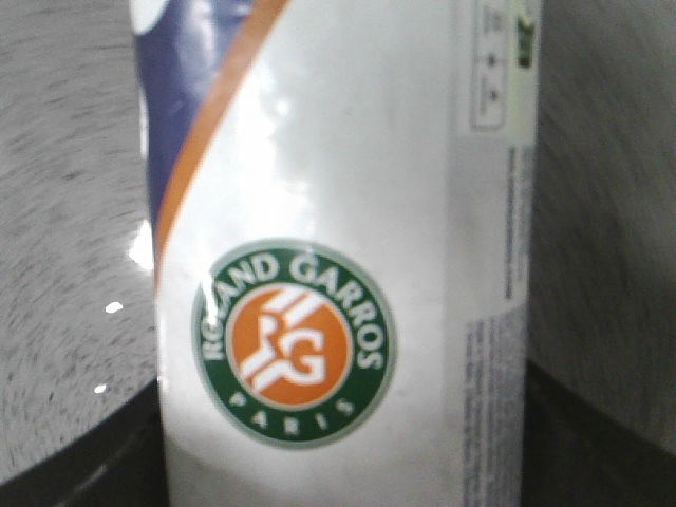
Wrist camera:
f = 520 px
<question>From this vantage point, how far off is point column 413, row 436? Report lengths in centimeters.</question>
<answer>7.4 cm</answer>
<question>Give the depth of point column 406, row 410 relative to the camera. Report lengths in centimeters.</question>
<answer>7.4 cm</answer>
<question>what depth is point column 320, row 206 at
Report lengths in centimeters.</question>
<answer>6.9 cm</answer>
